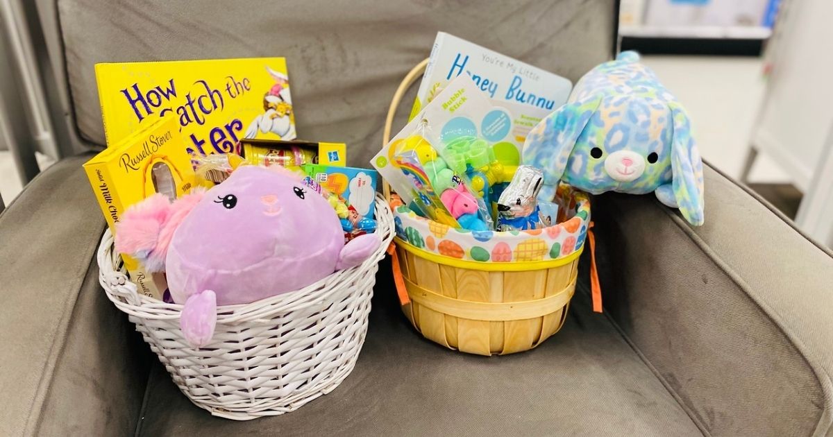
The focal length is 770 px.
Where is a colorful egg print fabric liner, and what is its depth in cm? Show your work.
Location: (502, 241)
Opposite edges: (399, 238), (586, 230)
Span in pixels = √((586 - 399)² + (238 - 230)²) = 187 px
Physical span ≈ 21.1 cm
Distance from the camera = focal length · physical span / span in pixels = 770 · 21.1 / 187 = 86.9 cm
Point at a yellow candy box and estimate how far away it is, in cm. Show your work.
Location: (141, 180)
Opposite edges: (139, 290), (147, 125)
Span in pixels = √((147 - 139)² + (290 - 125)²) = 165 px
Physical span ≈ 18.1 cm
Distance from the camera = focal length · physical span / span in pixels = 770 · 18.1 / 165 = 84.5 cm
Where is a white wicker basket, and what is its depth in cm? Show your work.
Location: (258, 336)
Opposite edges: (148, 344), (366, 329)
Span in pixels = √((366 - 148)² + (344 - 329)²) = 219 px
Physical span ≈ 23.2 cm
Distance from the camera = focal length · physical span / span in pixels = 770 · 23.2 / 219 = 81.6 cm
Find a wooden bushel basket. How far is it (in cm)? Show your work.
Location: (488, 287)
Opposite edges: (396, 245), (566, 315)
Span in pixels = √((566 - 396)² + (315 - 245)²) = 184 px
Physical span ≈ 21.8 cm
Distance from the camera = focal length · physical span / span in pixels = 770 · 21.8 / 184 = 91.2 cm
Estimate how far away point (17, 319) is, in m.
0.756
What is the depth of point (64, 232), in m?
0.872
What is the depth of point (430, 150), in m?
0.913
